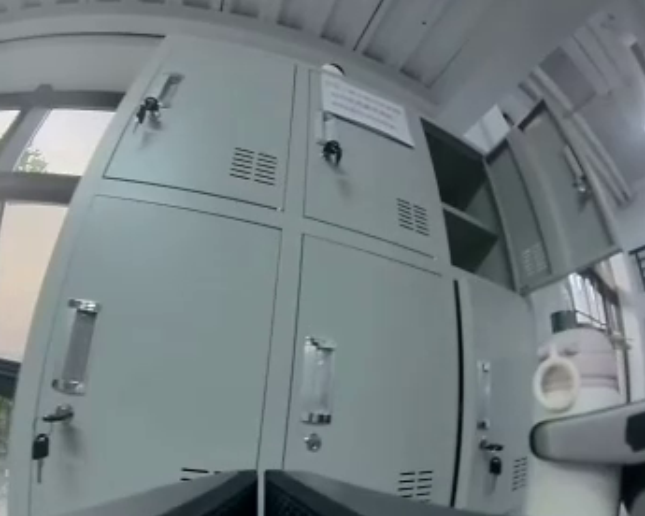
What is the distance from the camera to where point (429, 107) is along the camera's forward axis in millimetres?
1646

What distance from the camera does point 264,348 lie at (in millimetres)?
314

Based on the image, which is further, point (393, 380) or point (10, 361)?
point (10, 361)

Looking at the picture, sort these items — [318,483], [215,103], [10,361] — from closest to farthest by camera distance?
[318,483] < [215,103] < [10,361]

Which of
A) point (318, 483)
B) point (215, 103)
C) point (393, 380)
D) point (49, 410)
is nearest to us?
point (318, 483)

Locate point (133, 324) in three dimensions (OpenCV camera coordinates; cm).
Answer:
(-20.7, 6.6, 26.0)

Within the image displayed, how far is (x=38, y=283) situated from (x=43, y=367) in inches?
39.41

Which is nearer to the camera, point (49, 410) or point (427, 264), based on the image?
point (49, 410)

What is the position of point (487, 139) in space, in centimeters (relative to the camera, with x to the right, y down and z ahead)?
(125.0, -92.7, 210.6)

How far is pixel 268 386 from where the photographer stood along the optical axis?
11.69 inches

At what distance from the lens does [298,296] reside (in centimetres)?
36.3

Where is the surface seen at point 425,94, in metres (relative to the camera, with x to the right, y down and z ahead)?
(0.621, -0.969, 1.650)

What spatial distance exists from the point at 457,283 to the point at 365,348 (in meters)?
0.245

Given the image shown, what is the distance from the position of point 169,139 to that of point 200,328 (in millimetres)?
297

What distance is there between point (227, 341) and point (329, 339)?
0.133 metres

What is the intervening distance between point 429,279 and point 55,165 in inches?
62.37

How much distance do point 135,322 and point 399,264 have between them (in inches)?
15.33

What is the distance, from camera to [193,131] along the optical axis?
1.355ft

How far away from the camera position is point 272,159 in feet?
1.469

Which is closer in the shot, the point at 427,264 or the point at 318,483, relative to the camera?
the point at 318,483

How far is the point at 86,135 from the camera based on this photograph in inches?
44.67

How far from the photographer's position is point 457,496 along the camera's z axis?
0.335 metres

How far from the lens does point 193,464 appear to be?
8.80 inches
